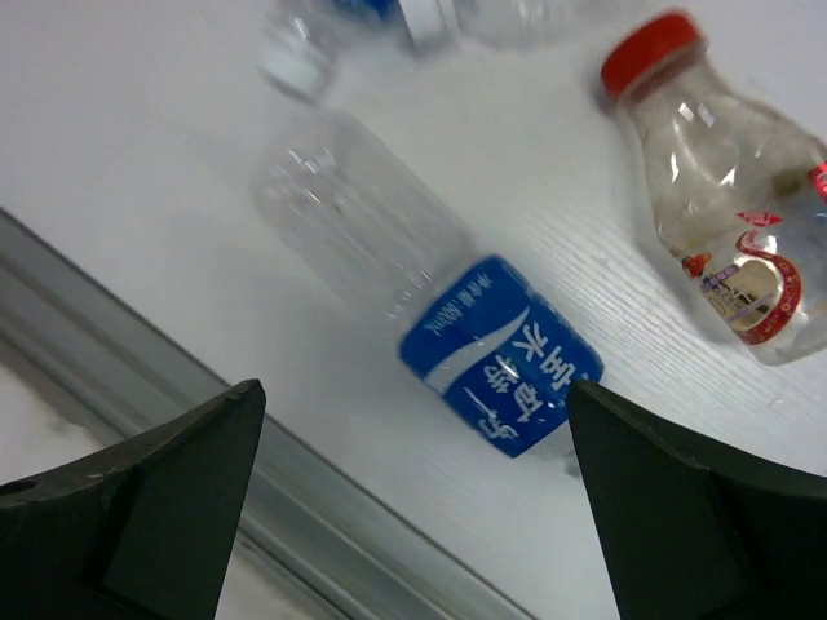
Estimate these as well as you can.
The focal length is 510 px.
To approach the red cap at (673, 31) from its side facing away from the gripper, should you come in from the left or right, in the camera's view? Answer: right
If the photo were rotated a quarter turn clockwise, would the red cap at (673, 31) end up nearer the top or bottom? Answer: bottom
